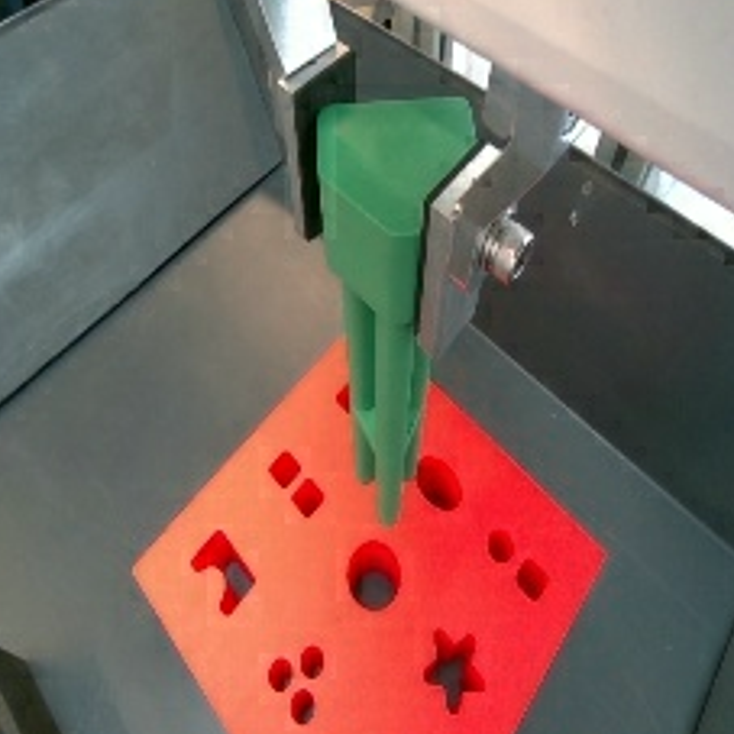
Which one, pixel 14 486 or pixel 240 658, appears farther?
pixel 14 486

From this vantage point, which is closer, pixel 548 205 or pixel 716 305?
pixel 716 305

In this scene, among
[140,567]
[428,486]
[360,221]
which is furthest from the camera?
[428,486]

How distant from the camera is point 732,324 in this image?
0.314 m

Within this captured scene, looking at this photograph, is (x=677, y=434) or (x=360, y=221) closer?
(x=360, y=221)

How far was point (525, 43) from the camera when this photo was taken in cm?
7.4

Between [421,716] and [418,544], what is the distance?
79 millimetres

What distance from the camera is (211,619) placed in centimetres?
32.1

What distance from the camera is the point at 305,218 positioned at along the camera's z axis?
14.6cm

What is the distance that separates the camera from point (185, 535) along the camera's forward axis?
345 mm

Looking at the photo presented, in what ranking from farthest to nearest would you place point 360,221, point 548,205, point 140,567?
point 548,205 > point 140,567 > point 360,221

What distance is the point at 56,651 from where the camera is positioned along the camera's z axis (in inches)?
14.06

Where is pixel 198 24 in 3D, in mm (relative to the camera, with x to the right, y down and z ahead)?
(-174, -267, 515)

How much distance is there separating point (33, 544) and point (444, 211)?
421 millimetres

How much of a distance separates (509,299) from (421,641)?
22.9cm

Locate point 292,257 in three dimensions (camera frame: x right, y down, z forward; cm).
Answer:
(-7.8, -8.6, 52.4)

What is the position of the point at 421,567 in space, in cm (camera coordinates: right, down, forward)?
(3.6, 10.0, 33.6)

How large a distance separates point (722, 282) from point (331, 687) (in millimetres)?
299

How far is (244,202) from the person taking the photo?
561mm

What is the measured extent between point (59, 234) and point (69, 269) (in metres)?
0.026

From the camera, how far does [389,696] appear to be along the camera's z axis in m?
0.302

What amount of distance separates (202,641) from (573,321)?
32.1 cm

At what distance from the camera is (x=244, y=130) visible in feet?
1.823
